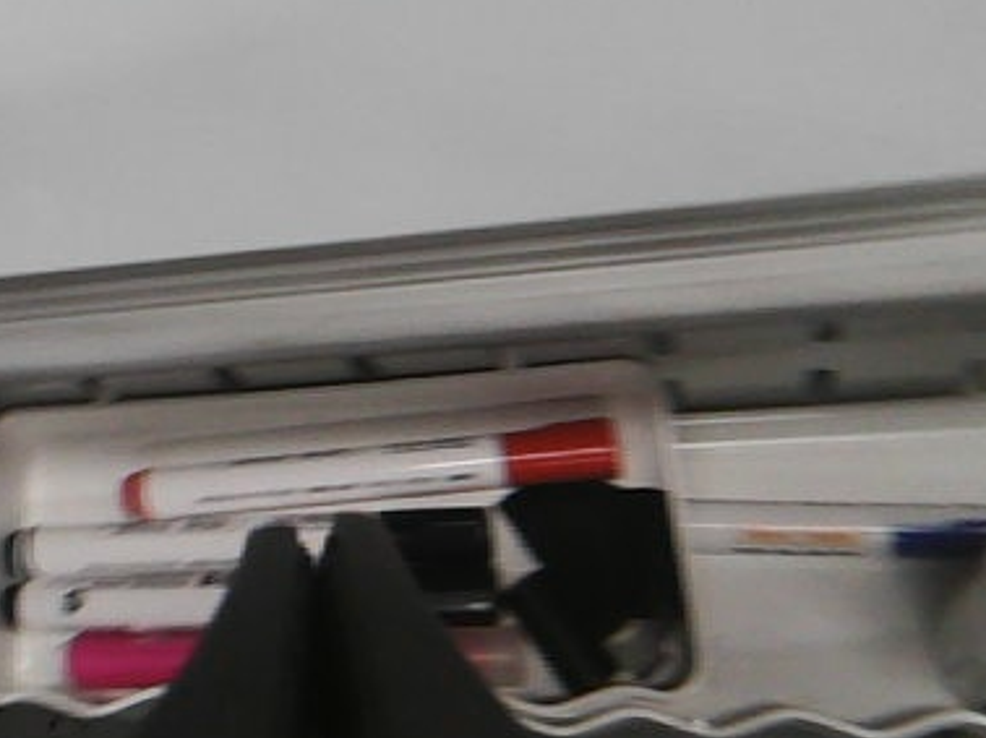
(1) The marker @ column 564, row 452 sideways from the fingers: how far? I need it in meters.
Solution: right: 0.07
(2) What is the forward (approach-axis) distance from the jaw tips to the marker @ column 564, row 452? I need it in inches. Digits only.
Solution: 8
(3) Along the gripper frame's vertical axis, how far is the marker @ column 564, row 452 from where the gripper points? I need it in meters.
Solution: down: 0.10
